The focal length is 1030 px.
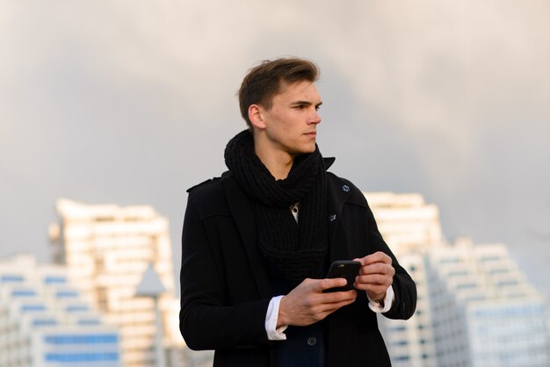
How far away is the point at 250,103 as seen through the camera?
3018 millimetres

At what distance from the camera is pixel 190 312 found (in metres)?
2.79

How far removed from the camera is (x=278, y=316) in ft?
8.59

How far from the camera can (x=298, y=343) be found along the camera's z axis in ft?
8.93

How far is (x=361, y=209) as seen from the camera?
9.76ft

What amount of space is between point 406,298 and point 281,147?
1.83 ft

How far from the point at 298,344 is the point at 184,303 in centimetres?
34

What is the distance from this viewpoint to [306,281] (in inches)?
101

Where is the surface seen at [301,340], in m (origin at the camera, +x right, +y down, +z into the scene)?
(0.07, 0.41, 2.72)

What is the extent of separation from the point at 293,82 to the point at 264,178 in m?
0.30

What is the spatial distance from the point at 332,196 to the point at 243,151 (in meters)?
0.30

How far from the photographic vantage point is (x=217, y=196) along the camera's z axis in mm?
2945

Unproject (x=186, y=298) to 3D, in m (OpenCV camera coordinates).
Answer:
(-0.24, 0.31, 2.83)

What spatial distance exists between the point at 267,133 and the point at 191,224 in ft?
1.13

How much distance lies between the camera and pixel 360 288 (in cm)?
259

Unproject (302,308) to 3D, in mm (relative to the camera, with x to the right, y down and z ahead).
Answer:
(68, 308, 2547)

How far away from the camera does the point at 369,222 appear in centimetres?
301

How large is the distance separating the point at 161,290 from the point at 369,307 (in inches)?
836
